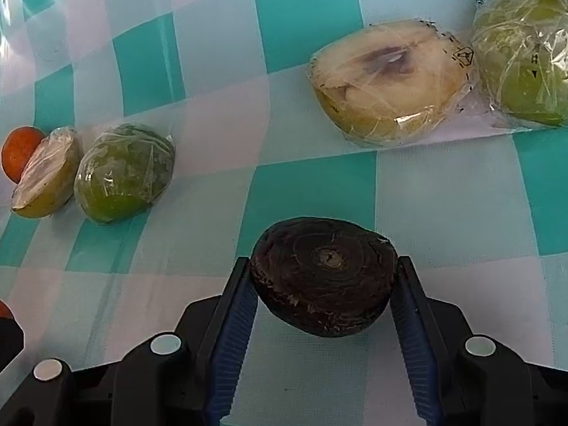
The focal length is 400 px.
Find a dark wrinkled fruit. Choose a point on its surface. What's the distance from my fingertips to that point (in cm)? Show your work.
Where the fingertips would meet: pixel (327, 282), depth ≈ 12.9 cm
Dark wrinkled fruit: pixel (323, 274), depth ≈ 10.4 cm
Forward = object depth - fingertip depth = 10.4 - 12.9 = -2.5 cm
Right of the fingertips ≈ -0.1 cm
Down from the fingertips ≈ -0.9 cm
Distance = sqrt(forward^2 + right^2 + down^2) = sqrt((-2.5)^2 + (-0.1)^2 + (-0.9)^2) = 2.7 cm
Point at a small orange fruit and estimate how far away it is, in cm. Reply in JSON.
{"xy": [25, 139], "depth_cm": 23.7}
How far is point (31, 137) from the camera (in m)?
0.241
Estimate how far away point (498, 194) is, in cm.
13.8
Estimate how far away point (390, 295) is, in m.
0.105
